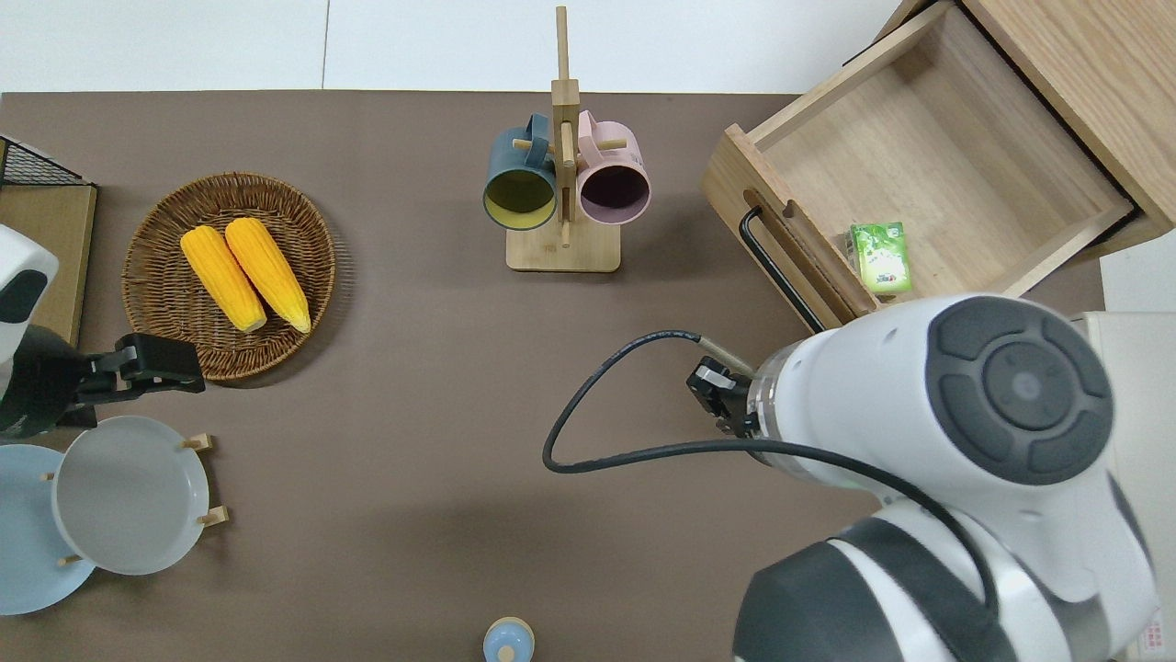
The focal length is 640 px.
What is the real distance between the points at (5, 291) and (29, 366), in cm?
5.7
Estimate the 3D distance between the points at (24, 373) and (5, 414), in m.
0.024
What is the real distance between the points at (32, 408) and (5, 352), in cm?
5.1
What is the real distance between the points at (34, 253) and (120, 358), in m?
0.100
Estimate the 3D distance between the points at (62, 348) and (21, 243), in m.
0.084
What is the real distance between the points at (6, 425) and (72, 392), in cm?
3.7
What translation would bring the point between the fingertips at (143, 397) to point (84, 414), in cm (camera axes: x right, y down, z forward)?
-4.0, 1.2, -1.2
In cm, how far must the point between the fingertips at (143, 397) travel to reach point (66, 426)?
5.2
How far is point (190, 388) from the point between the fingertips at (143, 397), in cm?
5.3
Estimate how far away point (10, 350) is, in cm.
34.8
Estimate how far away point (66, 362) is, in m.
0.400
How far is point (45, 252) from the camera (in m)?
0.351
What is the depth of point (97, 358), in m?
0.427
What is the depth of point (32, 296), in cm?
35.3
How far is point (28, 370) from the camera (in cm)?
37.2
